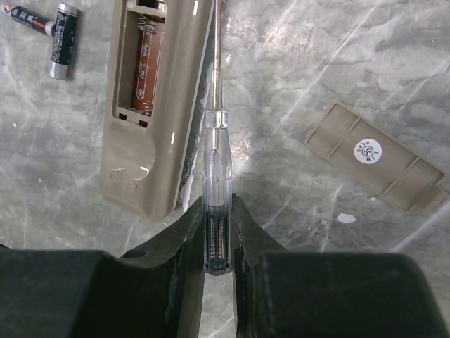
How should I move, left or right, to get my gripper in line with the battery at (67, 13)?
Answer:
Left
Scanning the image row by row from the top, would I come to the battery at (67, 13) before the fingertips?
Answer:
Yes
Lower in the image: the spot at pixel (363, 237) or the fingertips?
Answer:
The spot at pixel (363, 237)
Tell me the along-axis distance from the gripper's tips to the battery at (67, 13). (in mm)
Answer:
84 millimetres
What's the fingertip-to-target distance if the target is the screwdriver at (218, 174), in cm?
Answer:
2.8 centimetres
